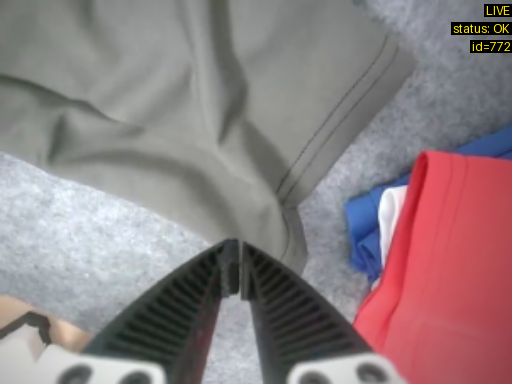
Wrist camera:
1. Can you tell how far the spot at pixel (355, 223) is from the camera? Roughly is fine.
215 mm
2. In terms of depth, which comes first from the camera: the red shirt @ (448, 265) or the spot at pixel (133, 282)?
The red shirt @ (448, 265)
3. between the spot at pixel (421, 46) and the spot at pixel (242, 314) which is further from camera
The spot at pixel (242, 314)
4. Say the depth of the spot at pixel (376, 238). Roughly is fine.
205 mm
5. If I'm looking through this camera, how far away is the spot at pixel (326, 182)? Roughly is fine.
217 mm
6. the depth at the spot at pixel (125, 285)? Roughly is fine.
238 mm
